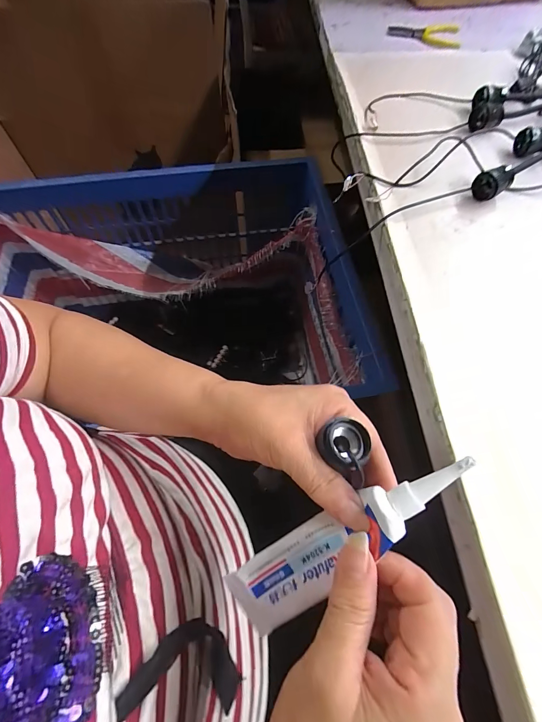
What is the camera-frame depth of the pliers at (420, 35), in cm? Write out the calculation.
Opposite edges: (386, 31), (458, 33)
Real span across the line of sight ≈ 12.2 cm
Span in pixels = sqrt((458 - 386)^2 + (33 - 31)^2) = 72 px
Focal length ≈ 330 px
Distance = focal length * real span / span in pixels = 330 * 12.2 / 72 = 55.9 cm
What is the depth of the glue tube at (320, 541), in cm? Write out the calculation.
Opposite edges: (242, 608), (472, 458)
Real span across the line of sight ≈ 14.4 cm
Span in pixels = sqrt((472 - 242)^2 + (608 - 458)^2) = 275 px
Distance = focal length * real span / span in pixels = 330 * 14.4 / 275 = 17.3 cm
